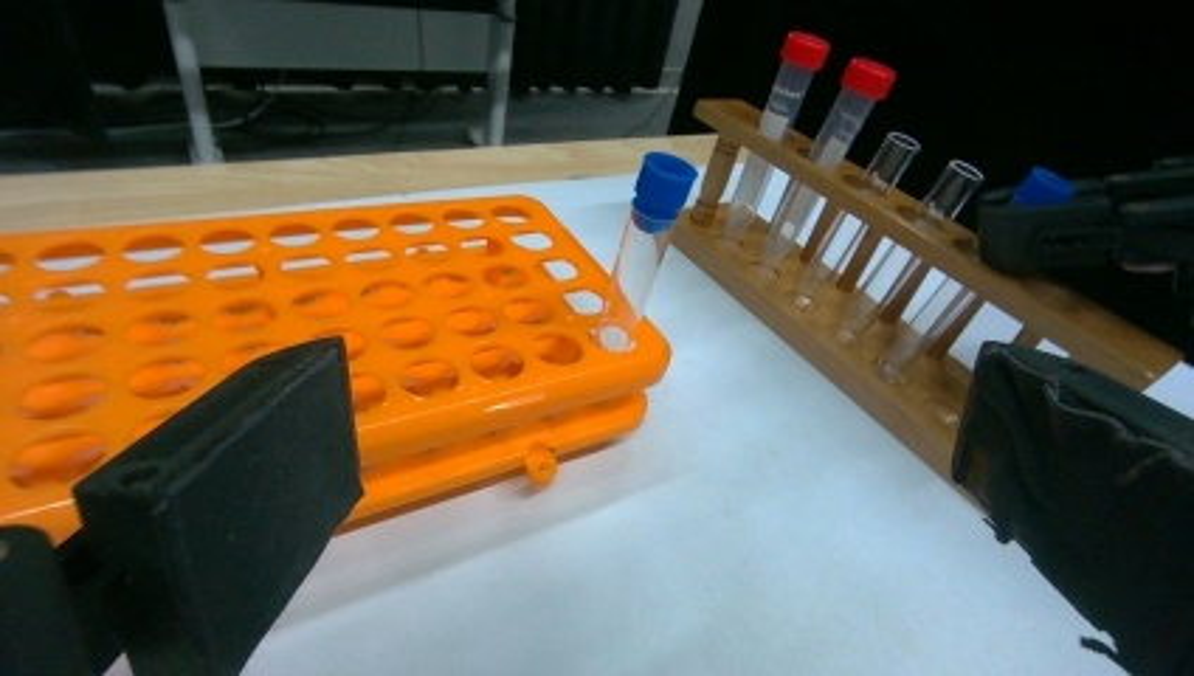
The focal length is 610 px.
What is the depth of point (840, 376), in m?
0.302
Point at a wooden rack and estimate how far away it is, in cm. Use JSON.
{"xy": [919, 407], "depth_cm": 28.1}
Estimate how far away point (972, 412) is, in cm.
8.3
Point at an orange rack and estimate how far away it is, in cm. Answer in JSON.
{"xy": [454, 285], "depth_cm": 22.9}
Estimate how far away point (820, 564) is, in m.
0.222
